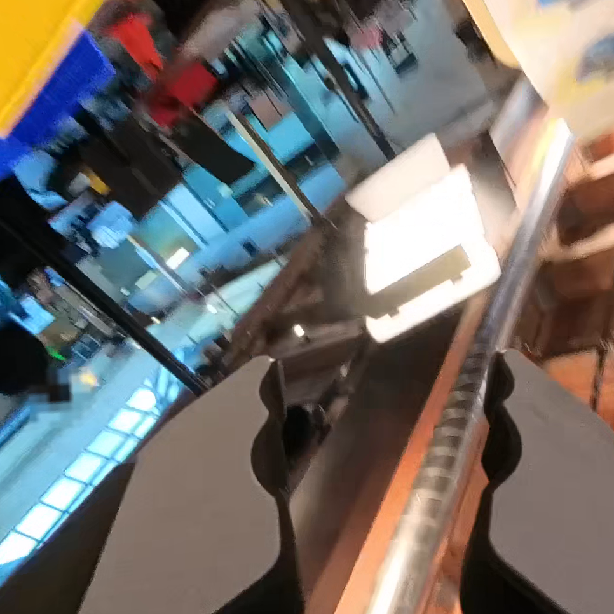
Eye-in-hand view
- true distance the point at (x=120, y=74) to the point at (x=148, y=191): 3.87 m
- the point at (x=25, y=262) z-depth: 2.47 m
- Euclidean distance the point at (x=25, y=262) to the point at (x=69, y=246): 3.33 m
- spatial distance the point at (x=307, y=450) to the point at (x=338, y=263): 3.60 m
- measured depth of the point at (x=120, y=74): 5.53 m
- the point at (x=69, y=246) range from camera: 5.61 m
